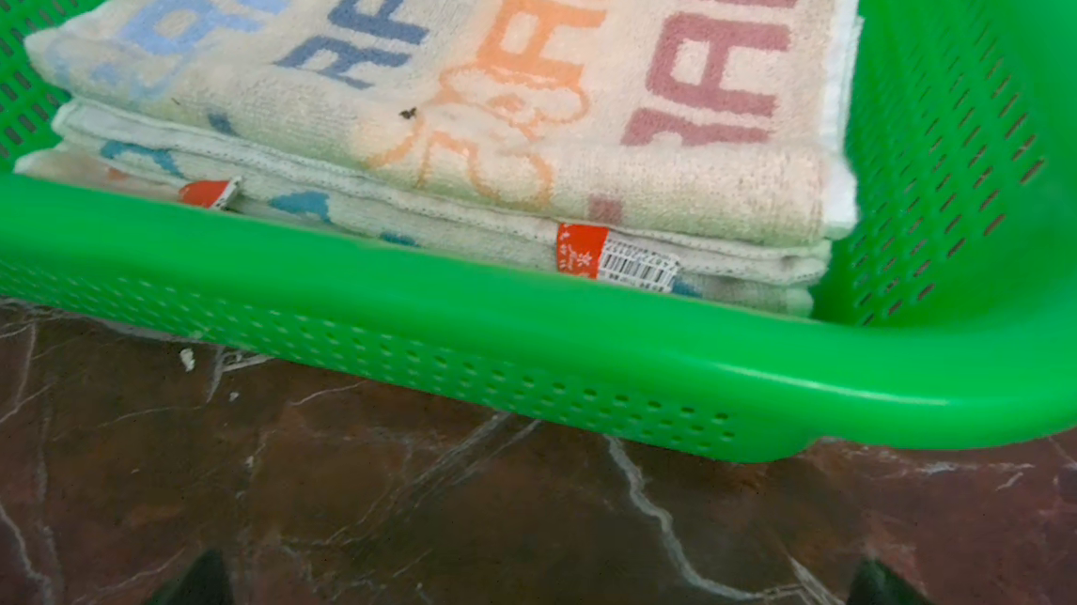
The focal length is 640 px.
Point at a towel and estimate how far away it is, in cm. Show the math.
Location: (566, 93)
Edge pixels: (60, 27), (844, 117)
Size in pixels = √((844 - 60)² + (117 - 27)²) = 789 px
Actual size ≈ 26.3 cm
Depth = focal length · actual size / size in pixels = 640 · 26.3 / 789 = 21.3 cm
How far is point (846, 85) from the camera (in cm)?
20.0
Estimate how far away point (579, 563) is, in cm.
16.5
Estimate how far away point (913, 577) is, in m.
0.159
